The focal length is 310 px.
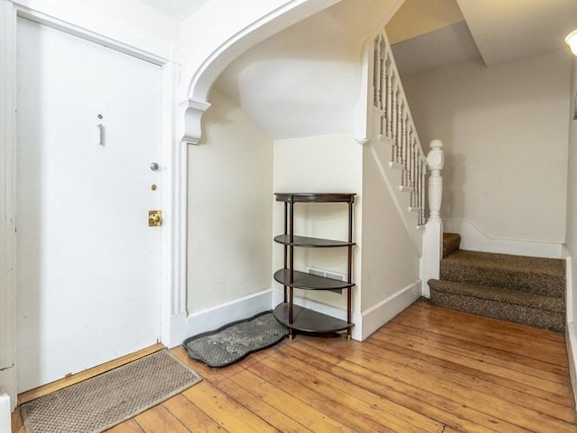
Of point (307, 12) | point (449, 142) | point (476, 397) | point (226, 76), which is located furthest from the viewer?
point (449, 142)

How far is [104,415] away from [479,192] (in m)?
3.94

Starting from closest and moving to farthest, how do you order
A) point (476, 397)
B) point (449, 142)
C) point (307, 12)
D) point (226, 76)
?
1. point (307, 12)
2. point (476, 397)
3. point (226, 76)
4. point (449, 142)

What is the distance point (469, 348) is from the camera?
207cm

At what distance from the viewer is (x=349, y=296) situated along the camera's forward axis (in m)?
2.12

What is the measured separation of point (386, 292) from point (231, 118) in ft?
5.94

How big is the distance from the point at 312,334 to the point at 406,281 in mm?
1099

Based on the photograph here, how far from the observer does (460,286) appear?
2.82m

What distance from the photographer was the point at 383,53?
2.34 meters

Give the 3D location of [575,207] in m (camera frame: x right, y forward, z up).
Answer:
(1.99, 2.17, 0.06)

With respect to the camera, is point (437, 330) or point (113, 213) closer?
point (113, 213)

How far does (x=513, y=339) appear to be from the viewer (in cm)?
221

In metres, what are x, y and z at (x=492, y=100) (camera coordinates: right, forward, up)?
(2.30, 3.52, 1.30)

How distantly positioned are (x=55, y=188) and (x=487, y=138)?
404cm

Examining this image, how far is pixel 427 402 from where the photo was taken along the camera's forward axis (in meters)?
1.53

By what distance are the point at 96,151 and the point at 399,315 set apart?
249cm

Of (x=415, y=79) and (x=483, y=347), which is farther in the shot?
(x=415, y=79)

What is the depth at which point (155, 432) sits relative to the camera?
4.33 feet

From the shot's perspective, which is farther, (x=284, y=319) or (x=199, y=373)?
(x=284, y=319)

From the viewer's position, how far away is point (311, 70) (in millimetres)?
1927

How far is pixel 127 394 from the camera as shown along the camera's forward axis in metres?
1.55

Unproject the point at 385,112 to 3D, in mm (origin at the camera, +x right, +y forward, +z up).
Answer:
(761, 2437, 817)

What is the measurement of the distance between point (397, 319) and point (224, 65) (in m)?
2.25
